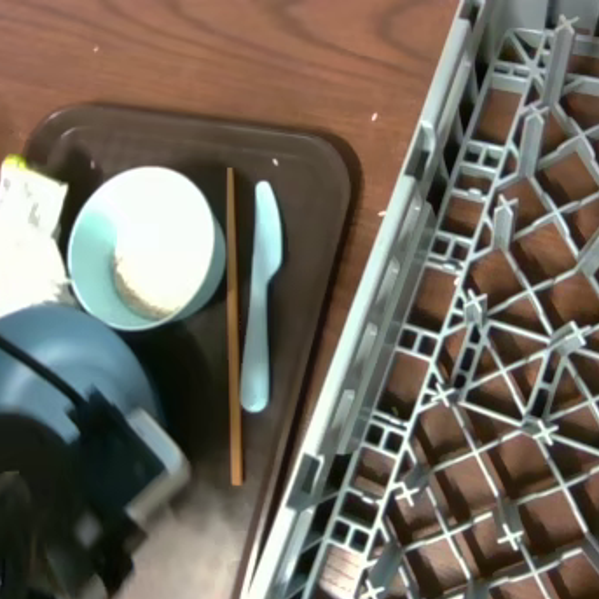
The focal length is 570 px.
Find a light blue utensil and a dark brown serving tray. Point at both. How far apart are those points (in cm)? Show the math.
Light blue utensil: at (266, 217), depth: about 42.8 cm
Dark brown serving tray: at (95, 140), depth: about 48.7 cm
Offset across the image: about 17.1 cm
Depth offset = 48.7 - 42.8 = 5.9 cm
Distance = sqrt(offset across the image^2 + depth offset^2) = sqrt(17.1^2 + 5.9^2) = 18.1 cm
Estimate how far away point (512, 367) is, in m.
0.355
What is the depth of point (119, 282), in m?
0.444
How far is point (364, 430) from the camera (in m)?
0.376
